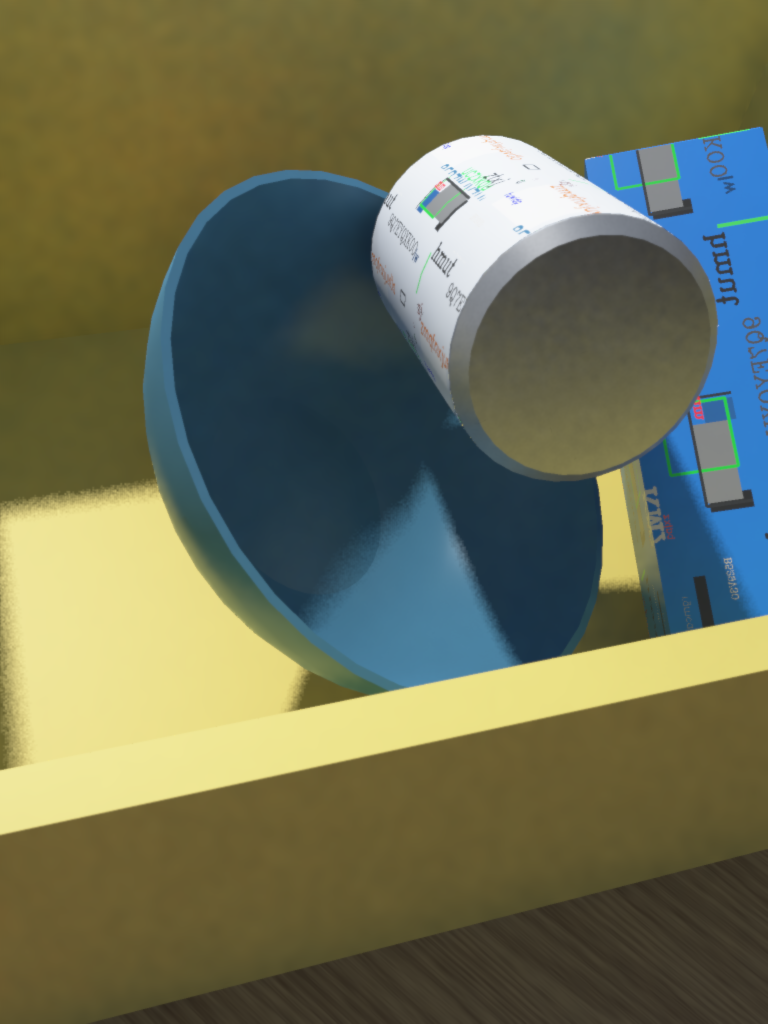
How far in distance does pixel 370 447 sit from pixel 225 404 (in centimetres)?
6.2

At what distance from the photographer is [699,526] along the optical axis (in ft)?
1.228

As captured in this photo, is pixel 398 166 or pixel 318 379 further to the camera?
pixel 398 166

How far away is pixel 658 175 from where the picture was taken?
409 mm

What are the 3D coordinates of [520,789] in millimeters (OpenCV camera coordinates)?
(33, 68, 278)

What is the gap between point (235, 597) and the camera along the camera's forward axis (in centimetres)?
29.7

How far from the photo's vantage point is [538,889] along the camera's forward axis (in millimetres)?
368

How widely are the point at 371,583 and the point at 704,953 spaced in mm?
168

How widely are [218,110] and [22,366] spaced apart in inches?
5.70

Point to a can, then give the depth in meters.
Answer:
(543, 307), 0.286 meters

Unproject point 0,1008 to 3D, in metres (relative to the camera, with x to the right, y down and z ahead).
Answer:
(-0.106, 0.137, 0.315)

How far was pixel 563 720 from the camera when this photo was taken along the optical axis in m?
0.247

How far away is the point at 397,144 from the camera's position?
0.472 m

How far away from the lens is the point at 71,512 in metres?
0.458

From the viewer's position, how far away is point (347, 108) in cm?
45.1

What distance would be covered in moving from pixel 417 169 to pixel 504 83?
0.407 ft

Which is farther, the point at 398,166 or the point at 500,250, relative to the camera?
the point at 398,166

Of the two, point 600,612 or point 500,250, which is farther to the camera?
point 600,612
